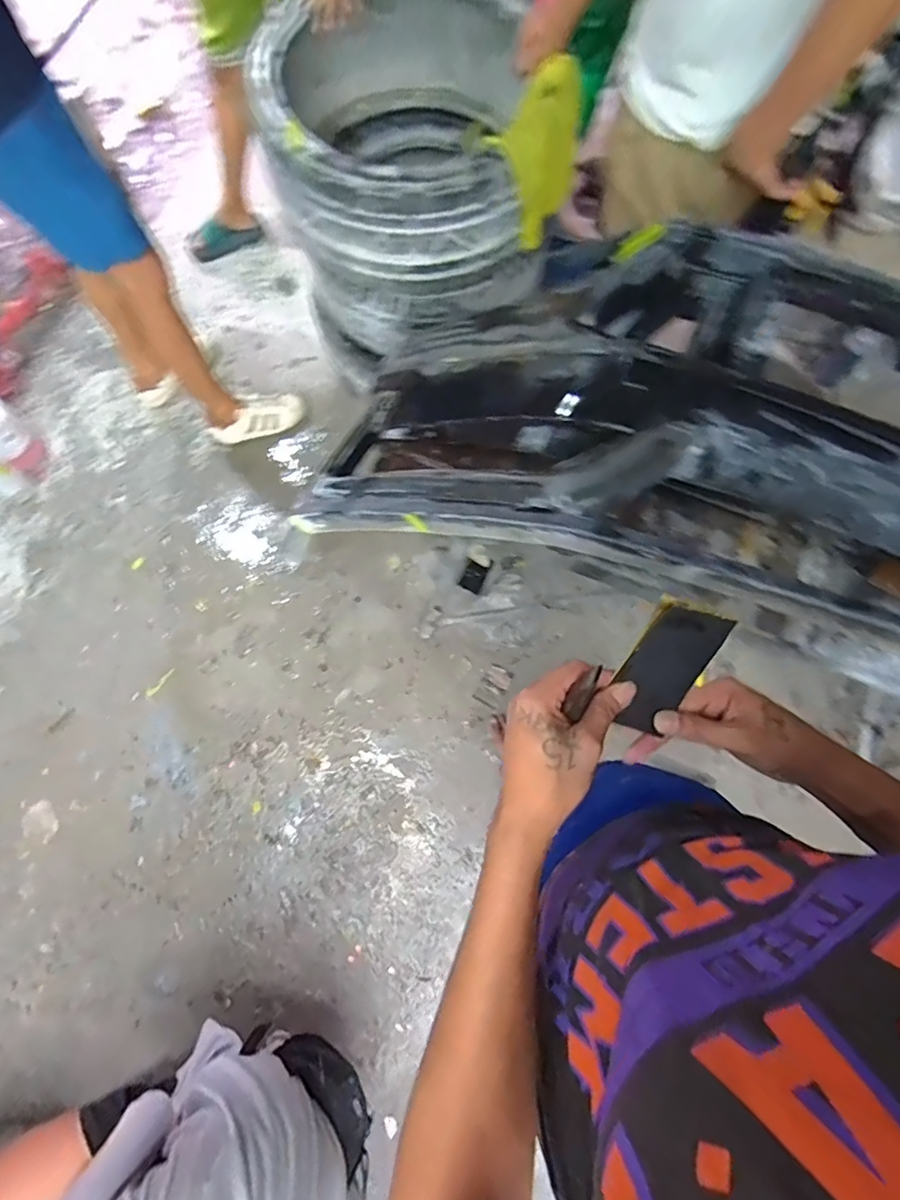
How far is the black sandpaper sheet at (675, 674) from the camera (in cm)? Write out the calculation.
Endpoints: (702, 611), (622, 726)
Real span ≈ 10.8 cm
Span in pixels = √((702 − 622)² + (726 − 611)²) = 140 px
Focal length ≈ 520 px
Depth = focal length × real span ÷ span in pixels = 520 × 10.8 ÷ 140 = 40.1 cm
